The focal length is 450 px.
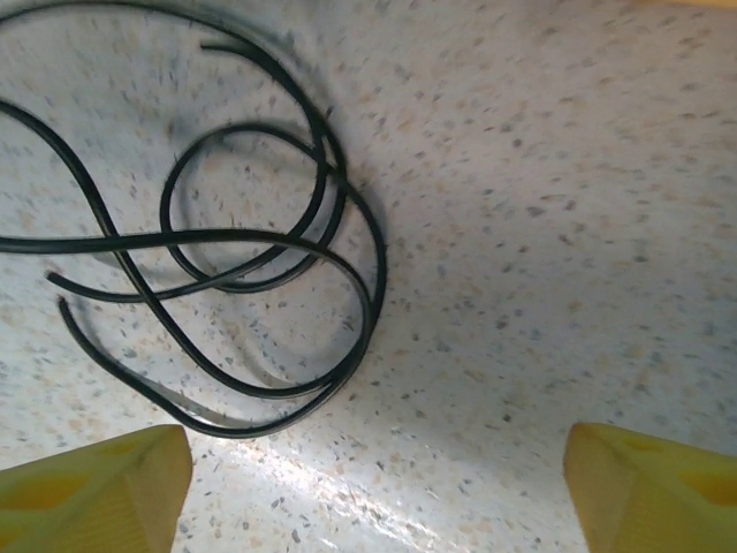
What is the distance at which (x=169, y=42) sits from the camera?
0.16m

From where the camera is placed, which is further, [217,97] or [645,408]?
[217,97]

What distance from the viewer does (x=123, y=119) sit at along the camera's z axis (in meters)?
0.16

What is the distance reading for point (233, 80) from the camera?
0.15 m

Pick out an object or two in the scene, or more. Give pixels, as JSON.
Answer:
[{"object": "black cable", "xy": [174, 241]}]

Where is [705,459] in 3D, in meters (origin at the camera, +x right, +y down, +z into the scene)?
(0.055, 0.029, 0.073)

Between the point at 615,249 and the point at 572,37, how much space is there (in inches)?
2.53

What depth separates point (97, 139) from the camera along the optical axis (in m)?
0.16

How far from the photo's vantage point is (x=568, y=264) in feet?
0.43

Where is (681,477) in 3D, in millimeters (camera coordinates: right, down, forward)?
(48, 30, 69)

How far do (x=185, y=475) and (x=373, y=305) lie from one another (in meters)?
0.07

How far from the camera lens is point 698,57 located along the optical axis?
0.13 meters

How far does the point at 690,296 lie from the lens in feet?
0.41

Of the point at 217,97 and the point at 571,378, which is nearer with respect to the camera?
the point at 571,378

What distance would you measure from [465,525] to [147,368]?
0.373 ft

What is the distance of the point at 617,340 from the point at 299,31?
138 mm

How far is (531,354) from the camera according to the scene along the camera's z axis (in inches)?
5.14
